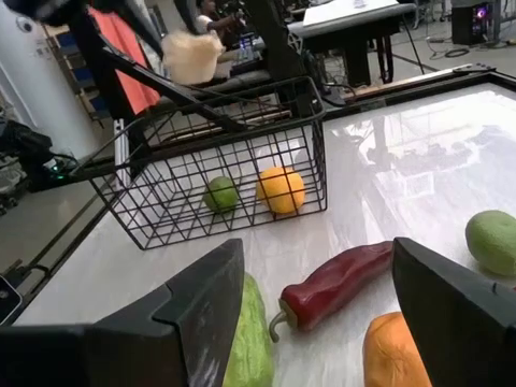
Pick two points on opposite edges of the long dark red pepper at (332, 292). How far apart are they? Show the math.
Physical size ≈ 3.3 cm
Edge pixels: (318, 269), (341, 306)
Apparent size = √((341 − 318)² + (306 − 269)²) = 44 px
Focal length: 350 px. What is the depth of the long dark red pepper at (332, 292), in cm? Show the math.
Distance from the camera = focal length × physical size / apparent size = 350 × 3.3 / 44 = 26.2 cm
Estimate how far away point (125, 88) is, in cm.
67.9
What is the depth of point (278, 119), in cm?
77.1
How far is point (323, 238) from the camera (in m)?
0.372
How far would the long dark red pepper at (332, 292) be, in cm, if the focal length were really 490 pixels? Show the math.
Distance from the camera = focal length × physical size / apparent size = 490 × 3.3 / 44 = 36.8 cm
